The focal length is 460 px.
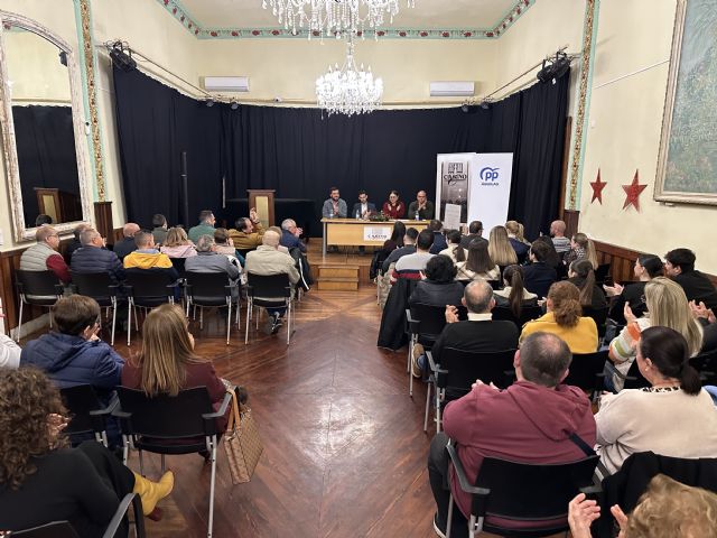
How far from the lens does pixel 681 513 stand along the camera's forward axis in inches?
36.6

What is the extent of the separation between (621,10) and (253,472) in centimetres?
664

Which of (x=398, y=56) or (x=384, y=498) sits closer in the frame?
(x=384, y=498)

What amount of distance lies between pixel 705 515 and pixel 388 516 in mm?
1827

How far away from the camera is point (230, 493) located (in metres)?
2.62

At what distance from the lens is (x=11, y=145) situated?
500 centimetres

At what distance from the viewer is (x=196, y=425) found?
2.24 m

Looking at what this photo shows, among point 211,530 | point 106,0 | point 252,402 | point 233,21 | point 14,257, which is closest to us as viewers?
point 211,530

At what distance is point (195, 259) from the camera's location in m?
5.04

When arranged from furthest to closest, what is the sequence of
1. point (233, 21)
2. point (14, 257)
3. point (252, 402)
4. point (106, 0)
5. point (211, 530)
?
point (233, 21)
point (106, 0)
point (14, 257)
point (252, 402)
point (211, 530)

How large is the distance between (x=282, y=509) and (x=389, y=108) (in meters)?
10.1

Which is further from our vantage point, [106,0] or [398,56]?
[398,56]

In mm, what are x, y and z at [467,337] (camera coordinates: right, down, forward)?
(678, 428, 2857)

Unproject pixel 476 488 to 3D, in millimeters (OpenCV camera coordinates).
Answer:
(438, 811, 1705)

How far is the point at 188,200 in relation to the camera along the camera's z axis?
976cm

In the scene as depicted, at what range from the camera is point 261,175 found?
1160 cm

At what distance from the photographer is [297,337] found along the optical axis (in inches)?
204

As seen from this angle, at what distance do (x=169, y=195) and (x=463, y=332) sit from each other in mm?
7373

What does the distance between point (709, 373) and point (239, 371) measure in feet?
11.7

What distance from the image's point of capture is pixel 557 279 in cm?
464

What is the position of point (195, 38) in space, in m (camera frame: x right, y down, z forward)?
(-3.72, -5.25, 10.49)

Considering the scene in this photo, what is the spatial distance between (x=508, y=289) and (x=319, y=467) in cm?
204

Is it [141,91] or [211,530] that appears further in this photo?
[141,91]
